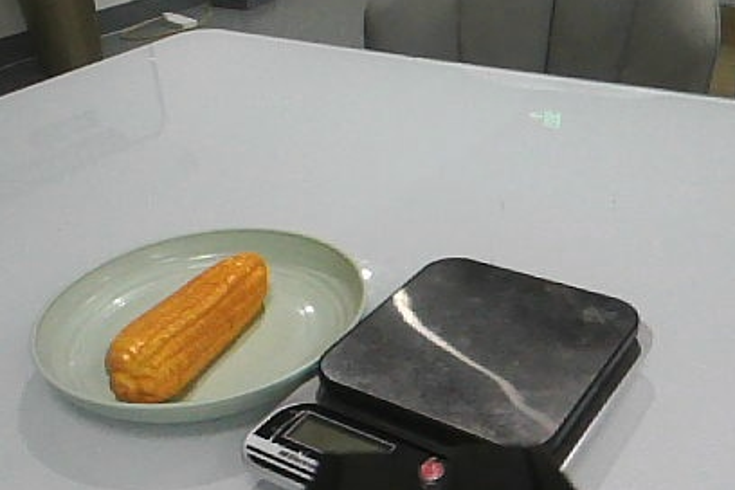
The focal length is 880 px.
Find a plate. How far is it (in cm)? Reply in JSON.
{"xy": [316, 296], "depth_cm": 58.3}
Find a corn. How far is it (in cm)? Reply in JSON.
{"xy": [163, 350], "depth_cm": 48.4}
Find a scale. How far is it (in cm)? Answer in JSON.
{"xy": [480, 350], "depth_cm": 46.8}
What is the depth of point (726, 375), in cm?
50.3
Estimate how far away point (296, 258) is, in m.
0.61
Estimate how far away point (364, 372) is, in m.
0.46
